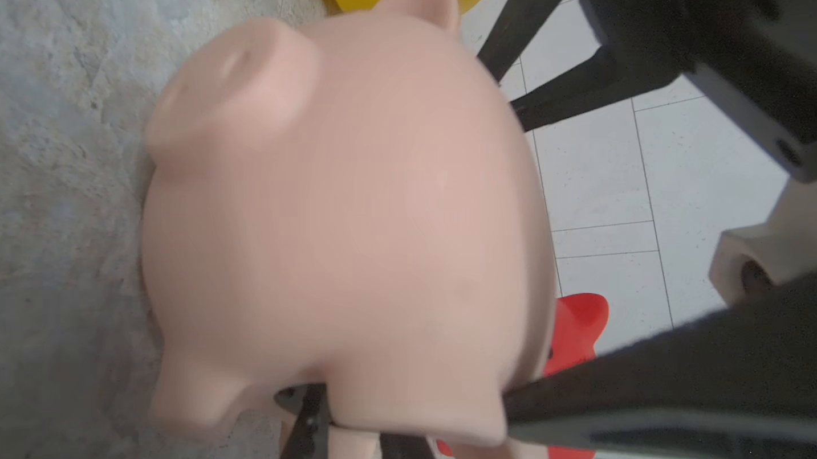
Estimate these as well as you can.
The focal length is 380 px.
hand move to the pink pig:
0 in left, 2 in up and 0 in back.
